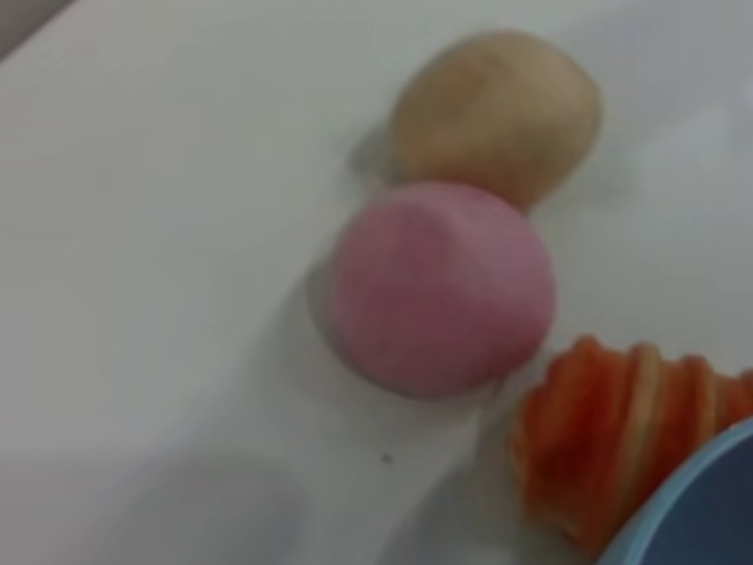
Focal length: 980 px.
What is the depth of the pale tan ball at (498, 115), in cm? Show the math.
Actual size ~ 6.0 cm
Edges: (401, 93), (596, 139)
Size in the image = sqrt((596 - 401)**2 + (139 - 93)**2) = 200 px
Depth = focal length * actual size / size in the image = 980 * 6.0 / 200 = 29.4 cm
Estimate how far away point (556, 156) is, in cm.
28.5
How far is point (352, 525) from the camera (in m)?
0.263
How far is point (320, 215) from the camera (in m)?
0.316
